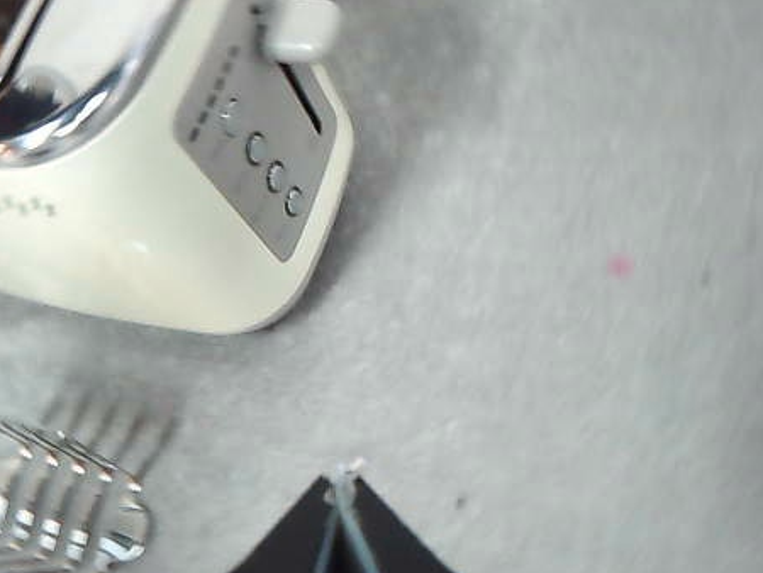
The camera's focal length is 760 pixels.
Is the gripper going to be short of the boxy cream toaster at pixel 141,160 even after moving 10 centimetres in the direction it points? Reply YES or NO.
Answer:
YES.
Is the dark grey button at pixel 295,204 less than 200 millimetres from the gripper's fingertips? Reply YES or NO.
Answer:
NO.
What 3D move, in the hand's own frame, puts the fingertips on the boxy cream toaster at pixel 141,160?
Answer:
You'd move 7.2 centimetres left, 3.6 centimetres up and 15.7 centimetres forward.
